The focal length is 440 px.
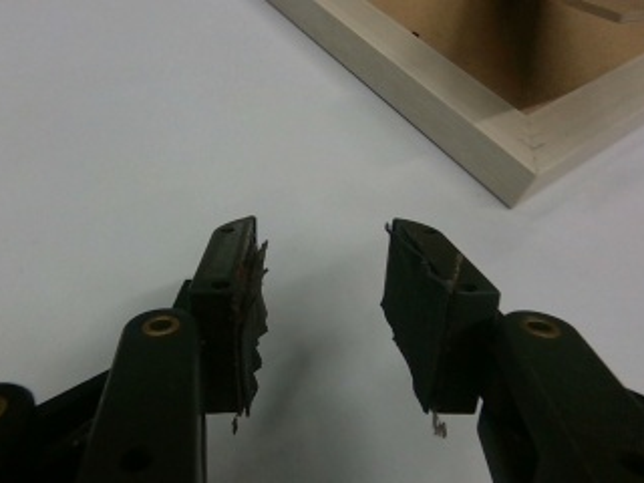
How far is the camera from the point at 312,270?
0.478ft

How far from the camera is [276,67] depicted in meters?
0.21

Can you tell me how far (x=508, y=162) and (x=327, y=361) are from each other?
9.9 centimetres

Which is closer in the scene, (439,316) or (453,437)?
(439,316)

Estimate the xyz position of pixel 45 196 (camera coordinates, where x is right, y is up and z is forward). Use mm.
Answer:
(-101, 17, 150)

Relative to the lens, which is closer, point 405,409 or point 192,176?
point 405,409

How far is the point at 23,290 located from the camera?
129 millimetres

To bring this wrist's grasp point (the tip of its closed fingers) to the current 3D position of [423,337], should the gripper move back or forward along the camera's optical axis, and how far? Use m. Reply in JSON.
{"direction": "back", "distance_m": 0.030}

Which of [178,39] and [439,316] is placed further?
[178,39]

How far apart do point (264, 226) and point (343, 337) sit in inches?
1.88

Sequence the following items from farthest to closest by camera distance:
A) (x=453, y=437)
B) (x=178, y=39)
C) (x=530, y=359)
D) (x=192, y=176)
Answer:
(x=178, y=39)
(x=192, y=176)
(x=453, y=437)
(x=530, y=359)

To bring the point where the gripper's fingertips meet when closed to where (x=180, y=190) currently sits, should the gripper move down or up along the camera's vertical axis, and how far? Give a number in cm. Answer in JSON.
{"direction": "up", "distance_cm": 2.7}

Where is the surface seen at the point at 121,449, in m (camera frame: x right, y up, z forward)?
(-0.023, -0.024, 0.047)

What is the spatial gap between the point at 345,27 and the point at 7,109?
15.2 centimetres

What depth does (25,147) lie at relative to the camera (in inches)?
6.37

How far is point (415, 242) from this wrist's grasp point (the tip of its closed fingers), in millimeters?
30

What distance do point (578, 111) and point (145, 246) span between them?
0.17 m

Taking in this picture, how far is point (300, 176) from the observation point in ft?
0.55

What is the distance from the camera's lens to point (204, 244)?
0.15 m

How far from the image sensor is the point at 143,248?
5.62 inches

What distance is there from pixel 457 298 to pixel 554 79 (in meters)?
0.17

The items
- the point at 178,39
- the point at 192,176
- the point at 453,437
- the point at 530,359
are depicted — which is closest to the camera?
the point at 530,359

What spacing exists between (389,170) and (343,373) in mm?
84

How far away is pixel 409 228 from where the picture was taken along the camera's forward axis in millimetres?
98

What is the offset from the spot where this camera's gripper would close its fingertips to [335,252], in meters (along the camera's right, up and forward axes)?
(0.005, 0.004, 0.037)

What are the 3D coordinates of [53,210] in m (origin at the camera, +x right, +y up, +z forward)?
(-0.095, 0.011, 0.147)

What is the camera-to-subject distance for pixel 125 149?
167 millimetres
